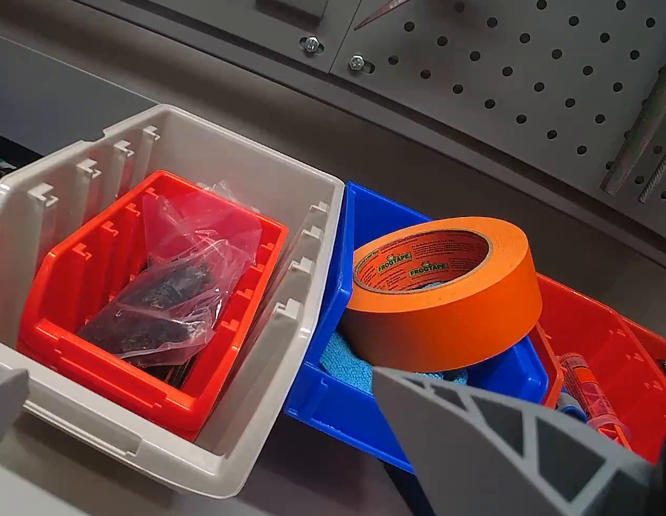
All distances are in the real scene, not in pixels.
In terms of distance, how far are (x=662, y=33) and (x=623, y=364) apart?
230 mm

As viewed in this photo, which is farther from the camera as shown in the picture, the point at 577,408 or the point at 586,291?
the point at 586,291

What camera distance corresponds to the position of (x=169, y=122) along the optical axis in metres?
0.361

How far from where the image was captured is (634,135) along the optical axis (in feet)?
1.252

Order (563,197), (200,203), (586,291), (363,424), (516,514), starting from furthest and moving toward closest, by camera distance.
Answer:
(586,291) → (563,197) → (200,203) → (363,424) → (516,514)

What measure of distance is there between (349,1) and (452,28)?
0.075 metres

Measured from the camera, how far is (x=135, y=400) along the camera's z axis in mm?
231

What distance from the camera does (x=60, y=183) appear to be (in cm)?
23.1

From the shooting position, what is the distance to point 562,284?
1.322 feet

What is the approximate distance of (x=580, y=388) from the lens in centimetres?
34.2

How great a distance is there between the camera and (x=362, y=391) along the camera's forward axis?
236mm

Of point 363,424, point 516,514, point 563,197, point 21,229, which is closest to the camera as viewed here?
point 516,514

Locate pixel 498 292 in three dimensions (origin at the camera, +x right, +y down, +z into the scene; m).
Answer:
(0.079, 0.016, 0.260)

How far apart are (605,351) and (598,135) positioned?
154 millimetres

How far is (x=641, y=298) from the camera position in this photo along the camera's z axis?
1.466 ft

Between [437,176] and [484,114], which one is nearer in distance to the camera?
[484,114]

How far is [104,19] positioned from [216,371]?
322mm

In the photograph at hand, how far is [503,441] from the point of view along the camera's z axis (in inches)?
3.15

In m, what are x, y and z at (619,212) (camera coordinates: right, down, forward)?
(0.221, -0.034, 0.416)

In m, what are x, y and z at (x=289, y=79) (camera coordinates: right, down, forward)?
(-0.029, -0.136, 0.389)

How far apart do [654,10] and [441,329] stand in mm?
287

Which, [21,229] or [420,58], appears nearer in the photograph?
[21,229]

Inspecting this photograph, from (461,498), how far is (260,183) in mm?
314
